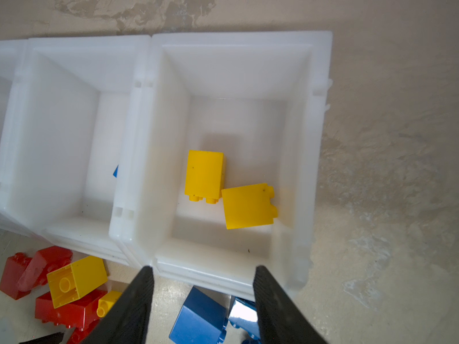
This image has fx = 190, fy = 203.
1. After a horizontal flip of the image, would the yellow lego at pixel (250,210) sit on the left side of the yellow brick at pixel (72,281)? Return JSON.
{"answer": "yes"}
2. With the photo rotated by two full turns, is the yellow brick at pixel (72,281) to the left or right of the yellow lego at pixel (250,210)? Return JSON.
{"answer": "left"}
